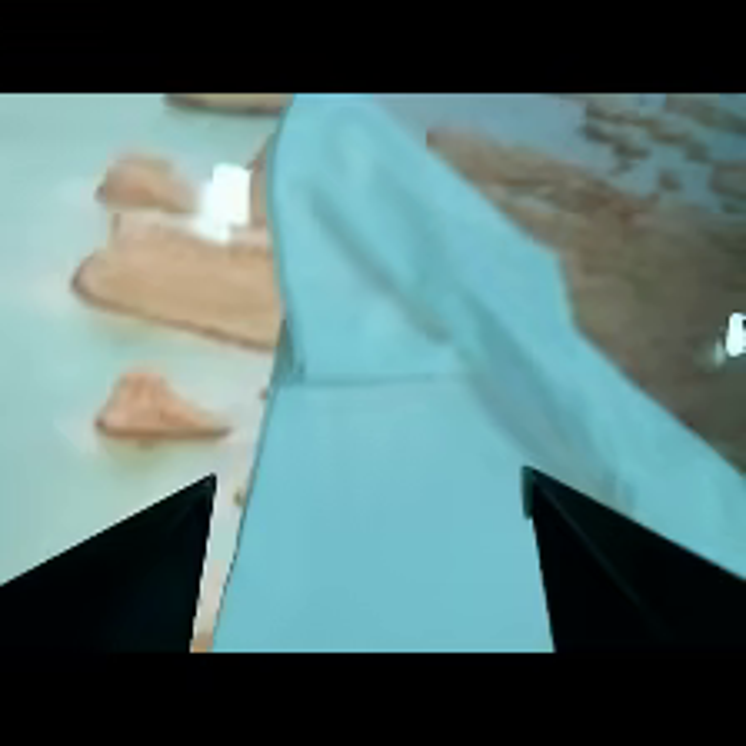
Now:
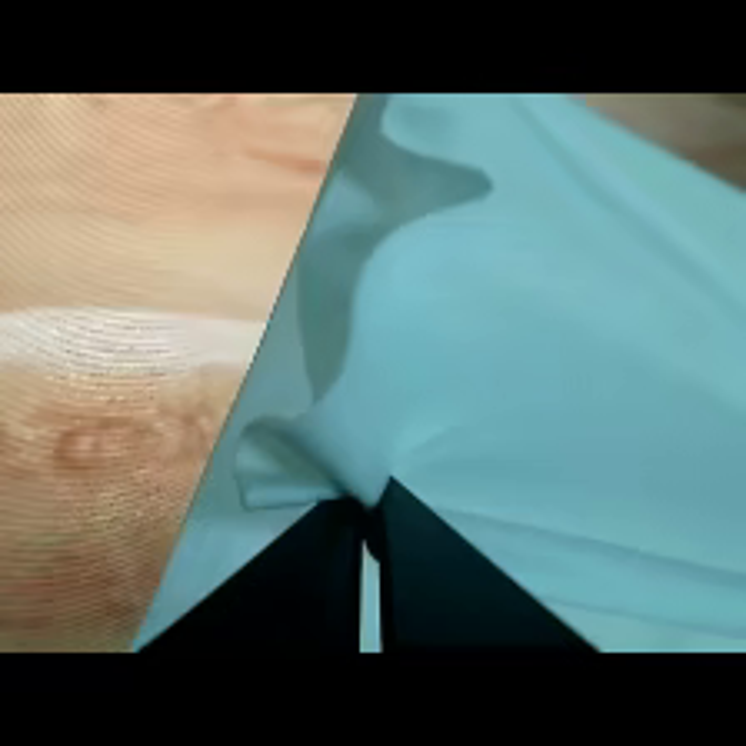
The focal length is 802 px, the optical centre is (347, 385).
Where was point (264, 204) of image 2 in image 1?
[161, 456]
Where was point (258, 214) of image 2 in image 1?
[158, 462]
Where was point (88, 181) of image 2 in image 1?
[60, 453]
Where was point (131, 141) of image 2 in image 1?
[84, 429]
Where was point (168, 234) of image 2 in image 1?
[106, 478]
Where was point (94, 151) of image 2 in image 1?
[63, 436]
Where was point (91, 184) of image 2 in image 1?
[61, 454]
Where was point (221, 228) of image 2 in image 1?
[137, 471]
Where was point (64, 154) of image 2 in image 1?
[46, 440]
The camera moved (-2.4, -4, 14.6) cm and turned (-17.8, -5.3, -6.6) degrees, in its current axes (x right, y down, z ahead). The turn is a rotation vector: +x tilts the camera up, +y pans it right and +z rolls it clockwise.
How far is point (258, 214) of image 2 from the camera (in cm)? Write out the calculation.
In image 1: (158, 462)
Lens distortion: small
With the camera's turn undone = (158, 462) rotated by (17.8, 5.3, 6.6) degrees = (239, 193)
Parallax in y = 193 - 214 = -21 px
Pixels from centre = 193 - 385 = -192 px
Depth = (focal length · move down - pixels from centre · move ahead) / parallax = (802 · (-4) - (-192) · 14.6) / (-21) = (-3208 - (-2803.2)) / (-21) = -404.8 / (-21) = 19.3 cm
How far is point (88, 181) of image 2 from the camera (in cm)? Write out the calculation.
In image 1: (60, 453)
Lens distortion: small
With the camera's turn undone = (60, 453) rotated by (17.8, 5.3, 6.6) degrees = (143, 173)
Parallax in x = 143 - 88 = 55 px
Pixels from centre = 143 - 347 = -204 px
Depth = (focal length · move right - pixels from centre · move ahead) / parallax = (802 · (-2.4) - (-204) · 14.6) / 55 = (-1924.8 - (-2978.4)) / 55 = 1053.6 / 55 = 19.2 cm
